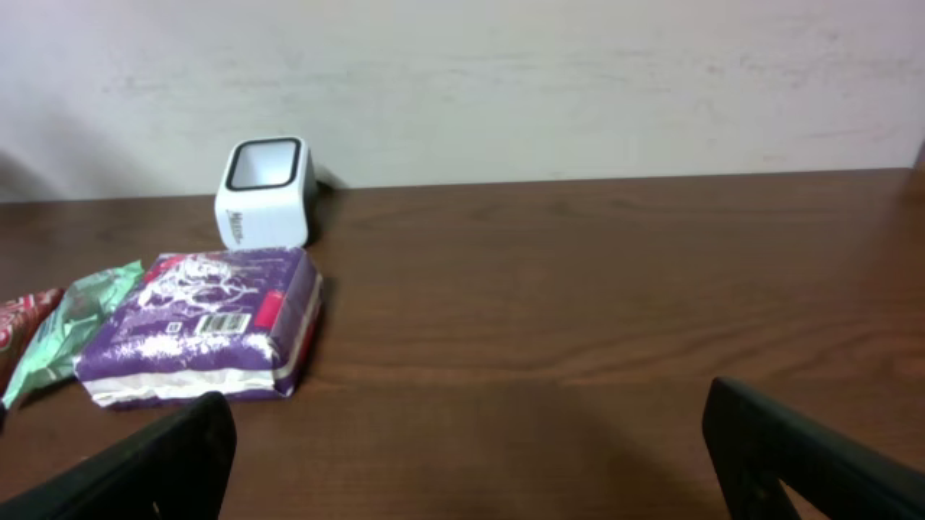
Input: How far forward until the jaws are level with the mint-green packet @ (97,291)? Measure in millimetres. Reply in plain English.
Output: The forward distance from the fingertips along the gripper's axis to the mint-green packet @ (97,291) is 250mm.
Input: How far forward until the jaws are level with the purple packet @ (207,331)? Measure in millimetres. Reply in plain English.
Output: The forward distance from the fingertips along the gripper's axis to the purple packet @ (207,331) is 177mm.
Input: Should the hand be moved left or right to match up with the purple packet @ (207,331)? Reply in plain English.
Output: From the hand's current position, the purple packet @ (207,331) is to the left.
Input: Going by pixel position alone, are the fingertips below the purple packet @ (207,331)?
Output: Yes.
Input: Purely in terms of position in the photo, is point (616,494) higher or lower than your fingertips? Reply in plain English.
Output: Point (616,494) is lower in the photo.
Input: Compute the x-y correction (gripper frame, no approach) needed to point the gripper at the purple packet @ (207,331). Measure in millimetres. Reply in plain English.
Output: The sideways and vertical offset from the gripper's axis to the purple packet @ (207,331) is 160mm left and 94mm down.
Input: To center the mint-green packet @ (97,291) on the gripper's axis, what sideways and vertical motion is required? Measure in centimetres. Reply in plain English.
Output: To line the gripper up with the mint-green packet @ (97,291) in its own frame, it should move 28.7cm left and 10.5cm down.
